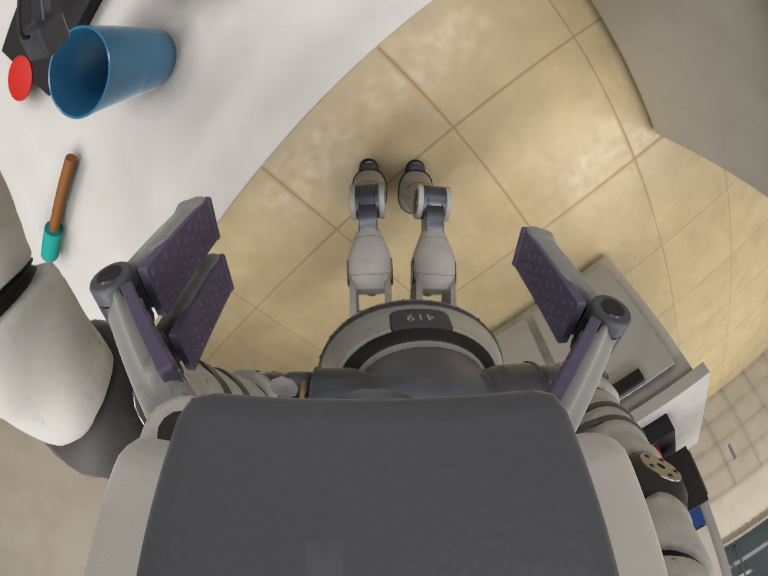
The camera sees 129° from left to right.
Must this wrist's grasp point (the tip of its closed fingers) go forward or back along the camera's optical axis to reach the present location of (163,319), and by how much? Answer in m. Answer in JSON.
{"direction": "back", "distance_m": 0.032}

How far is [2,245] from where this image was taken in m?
0.063

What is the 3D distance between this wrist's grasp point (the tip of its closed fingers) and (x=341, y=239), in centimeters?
126.6

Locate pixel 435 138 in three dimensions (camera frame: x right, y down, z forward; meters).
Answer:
(0.183, -0.531, 1.127)

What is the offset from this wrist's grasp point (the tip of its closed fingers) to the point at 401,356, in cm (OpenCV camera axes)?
(2.8, 10.8, 31.1)

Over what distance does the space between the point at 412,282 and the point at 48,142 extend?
2.582 feet

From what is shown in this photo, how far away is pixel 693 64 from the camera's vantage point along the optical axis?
1.781 feet

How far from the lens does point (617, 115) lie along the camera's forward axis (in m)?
1.028

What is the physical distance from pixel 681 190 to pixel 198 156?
1.951 metres

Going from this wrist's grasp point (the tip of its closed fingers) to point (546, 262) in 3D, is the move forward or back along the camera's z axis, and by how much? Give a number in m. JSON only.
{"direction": "back", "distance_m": 0.022}

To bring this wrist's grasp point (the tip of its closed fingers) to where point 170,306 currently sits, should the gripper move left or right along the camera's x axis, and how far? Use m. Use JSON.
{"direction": "left", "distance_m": 0.059}

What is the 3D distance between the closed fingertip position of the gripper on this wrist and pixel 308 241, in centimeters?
129.0

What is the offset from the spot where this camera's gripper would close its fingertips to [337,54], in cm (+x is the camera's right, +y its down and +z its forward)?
(-4.4, -22.8, 16.9)

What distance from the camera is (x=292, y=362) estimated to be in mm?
1840

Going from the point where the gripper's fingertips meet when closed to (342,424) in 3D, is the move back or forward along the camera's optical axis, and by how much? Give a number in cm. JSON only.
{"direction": "back", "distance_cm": 11.0}

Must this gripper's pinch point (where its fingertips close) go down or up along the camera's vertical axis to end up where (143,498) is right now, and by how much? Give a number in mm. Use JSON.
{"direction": "down", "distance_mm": 46}

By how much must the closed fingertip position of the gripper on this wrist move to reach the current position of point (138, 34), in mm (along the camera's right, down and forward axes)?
(-233, -228, 73)

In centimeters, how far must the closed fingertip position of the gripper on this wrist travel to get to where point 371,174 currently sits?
103.6

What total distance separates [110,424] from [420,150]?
1.210 meters

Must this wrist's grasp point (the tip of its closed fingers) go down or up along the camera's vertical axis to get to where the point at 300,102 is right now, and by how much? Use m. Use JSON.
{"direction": "up", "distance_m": 0.187}
